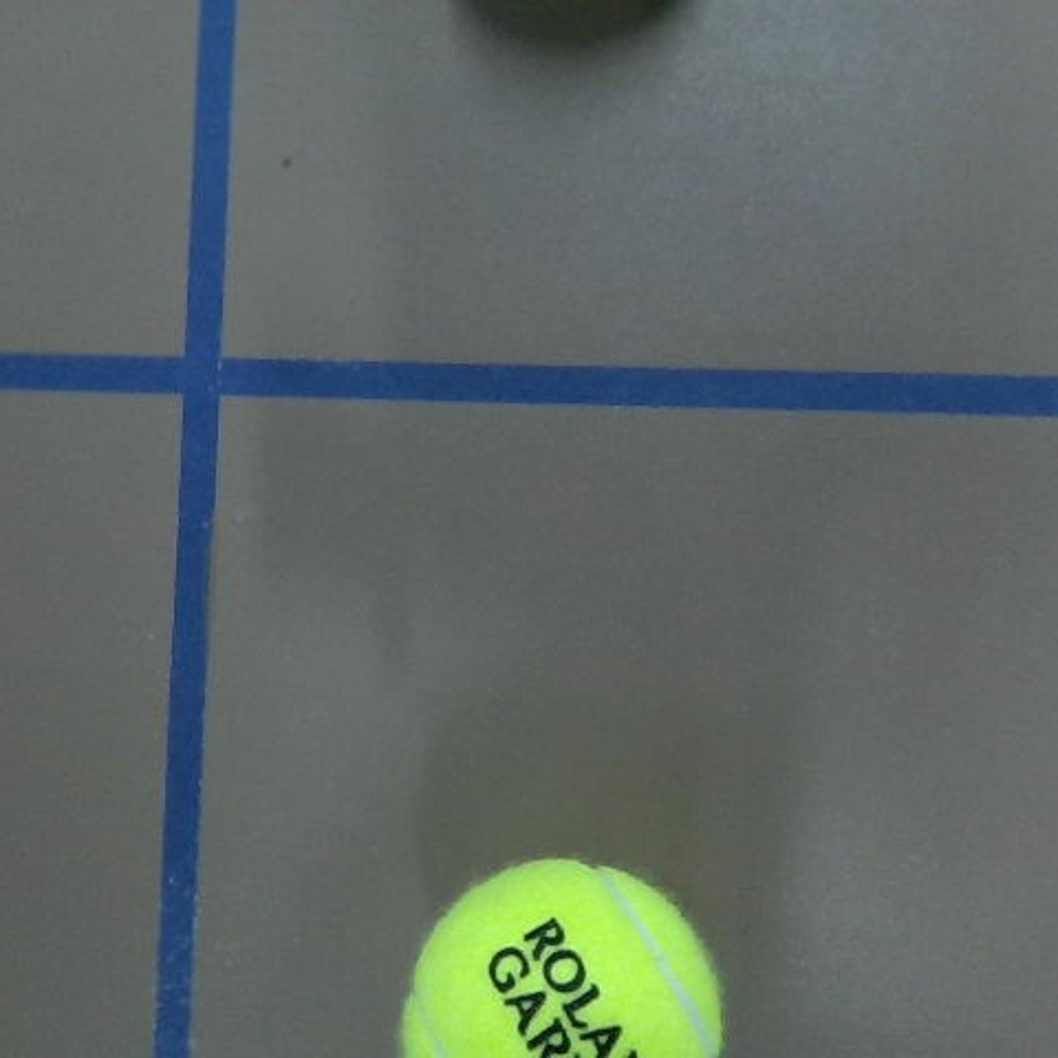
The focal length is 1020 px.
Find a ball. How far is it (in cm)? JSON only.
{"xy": [560, 957], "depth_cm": 20.4}
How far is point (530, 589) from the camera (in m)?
0.263
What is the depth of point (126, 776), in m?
0.272
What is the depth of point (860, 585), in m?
0.256
